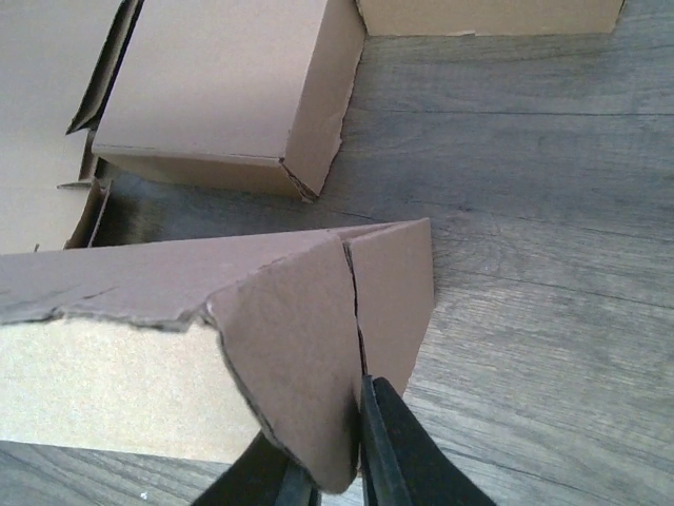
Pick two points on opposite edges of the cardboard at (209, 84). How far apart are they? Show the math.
Real size ~ 19.8 cm
Endpoints: (117, 74), (347, 101)
Size in the image = sqrt((347 - 117)**2 + (101 - 74)**2) = 232 px
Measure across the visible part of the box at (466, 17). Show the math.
Real size ~ 17.8 cm
Endpoints: (363, 17), (617, 17)
Size in the image = 617 - 363 = 254 px
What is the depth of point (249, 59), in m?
0.302
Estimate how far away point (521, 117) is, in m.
0.288
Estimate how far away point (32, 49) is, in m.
0.496
